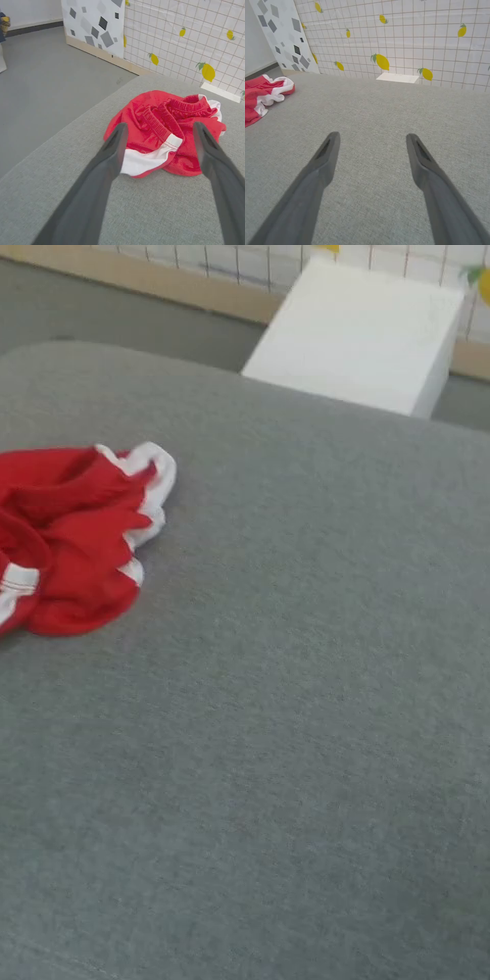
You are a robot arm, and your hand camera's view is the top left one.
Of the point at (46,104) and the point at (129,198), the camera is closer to the point at (129,198).
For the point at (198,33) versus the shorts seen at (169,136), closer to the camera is the shorts seen at (169,136).
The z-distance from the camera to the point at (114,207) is 0.218 m.
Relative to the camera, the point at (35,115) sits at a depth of 0.887 m.
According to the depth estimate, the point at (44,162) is 0.280 m from the camera.
